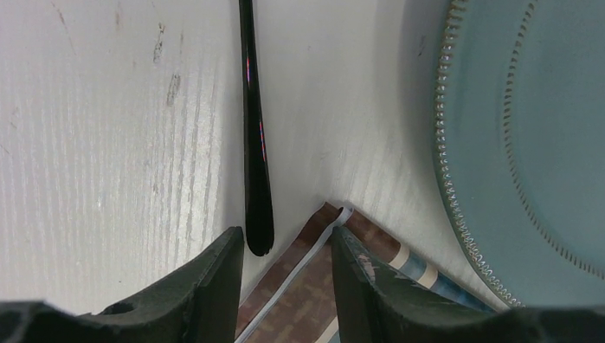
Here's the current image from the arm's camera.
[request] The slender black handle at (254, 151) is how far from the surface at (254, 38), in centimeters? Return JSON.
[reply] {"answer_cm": 3.9}
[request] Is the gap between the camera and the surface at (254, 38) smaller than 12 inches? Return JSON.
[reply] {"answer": true}
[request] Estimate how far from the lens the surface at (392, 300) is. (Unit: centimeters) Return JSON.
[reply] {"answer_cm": 7.6}
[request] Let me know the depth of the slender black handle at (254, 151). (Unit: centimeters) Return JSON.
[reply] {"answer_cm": 13.9}
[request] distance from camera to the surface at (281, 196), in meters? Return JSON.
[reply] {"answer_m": 0.147}
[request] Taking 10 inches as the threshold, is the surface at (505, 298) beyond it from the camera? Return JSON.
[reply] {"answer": false}
